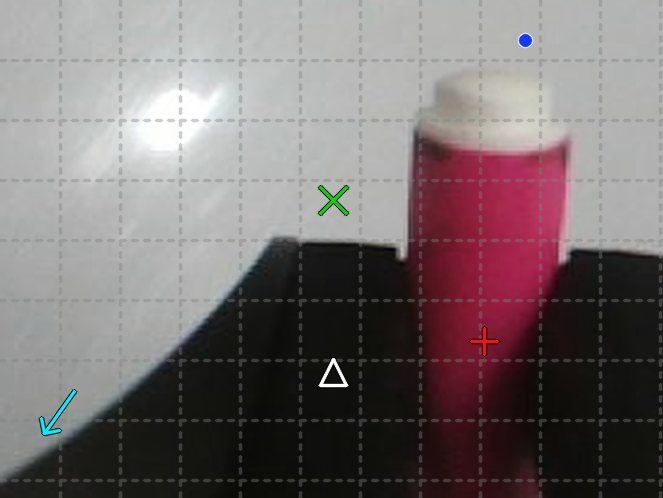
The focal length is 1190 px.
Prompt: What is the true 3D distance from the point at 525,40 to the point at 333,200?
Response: Somewhere around 73 mm.

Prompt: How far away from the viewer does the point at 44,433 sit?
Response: That's 311 mm.

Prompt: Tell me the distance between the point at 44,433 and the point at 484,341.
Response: Roughly 220 mm in a straight line.

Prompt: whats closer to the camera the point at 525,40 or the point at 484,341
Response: the point at 484,341

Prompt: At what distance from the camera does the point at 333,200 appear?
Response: I'd say 325 mm.

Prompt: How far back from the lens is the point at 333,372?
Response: Somewhere near 98 mm.

